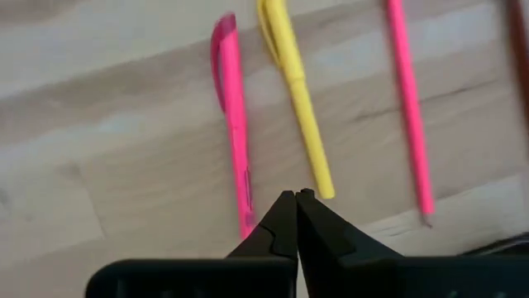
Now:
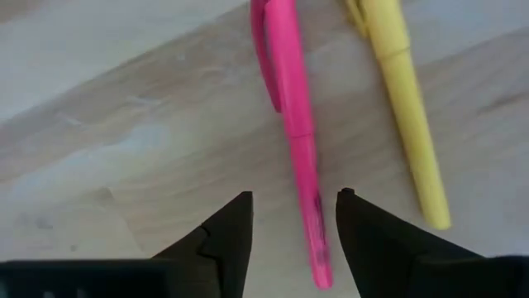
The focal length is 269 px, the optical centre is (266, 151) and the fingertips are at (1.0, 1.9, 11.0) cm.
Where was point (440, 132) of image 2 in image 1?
[327, 135]
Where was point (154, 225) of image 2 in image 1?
[113, 196]
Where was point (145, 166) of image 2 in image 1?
[115, 145]
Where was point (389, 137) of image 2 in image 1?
[295, 136]
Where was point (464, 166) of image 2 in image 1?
[342, 158]
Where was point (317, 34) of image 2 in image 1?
[251, 63]
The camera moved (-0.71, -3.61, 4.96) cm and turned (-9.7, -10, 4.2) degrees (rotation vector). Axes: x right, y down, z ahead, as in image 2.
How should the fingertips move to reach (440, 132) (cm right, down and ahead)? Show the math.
Match in image 1: (327, 135)
Lens distortion: small
Without the rotation = (327, 135) rotated by (9.7, 10, -4.2) degrees = (378, 79)
Parallax in x = 378 − 440 = -62 px
Pixels from centre = 378 − 266 = 112 px
Depth = (focal length × move right − pixels from centre × move ahead) ÷ parallax = (269 × (-0.71) − 112 × 4.96) ÷ (-62) = (-190.99 − 555.52) ÷ (-62) = -746.51 ÷ (-62) = 12.0 cm
Right of the camera = (x − centre x) × depth ÷ focal length = (440 − 266) × 12.0 ÷ 269 = 7.8 cm
Down from the camera = (y − centre y) × depth ÷ focal length = (132 − 151) × 12.0 ÷ 269 = -0.8 cm
From the fingertips = (right, down, depth) − fingertips = (7.8, -0.8, 12.0) − (1.0, 1.9, 11.0) = (6.8, -2.7, 1.0) cm
Would closing now pinch that exact spot? no
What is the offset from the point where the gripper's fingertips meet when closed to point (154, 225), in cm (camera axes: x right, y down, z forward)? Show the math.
Match in image 1: (113, 196)
Lens distortion: small
Without the rotation = (113, 196) rotated by (9.7, 10, -4.2) degrees = (174, 157)
Parallax in y = 157 − 225 = -68 px
Pixels from centre = 157 − 151 = 6 px
Depth = (focal length × move down − pixels from centre × move ahead) ÷ parallax = (269 × (-3.61) − 6 × 4.96) ÷ (-68) = (-971.09 − 29.76) ÷ (-68) = -1000.85 ÷ (-68) = 14.7 cm
Right of the camera = (x − centre x) × depth ÷ focal length = (154 − 266) × 14.7 ÷ 269 = -6.1 cm
Down from the camera = (y − centre y) × depth ÷ focal length = (225 − 151) × 14.7 ÷ 269 = 4.0 cm
From the fingertips = (right, down, depth) − fingertips = (-6.1, 4.0, 14.7) − (1.0, 1.9, 11.0) = (-7.1, 2.1, 3.7) cm
Would closing now pinch that exact spot? no
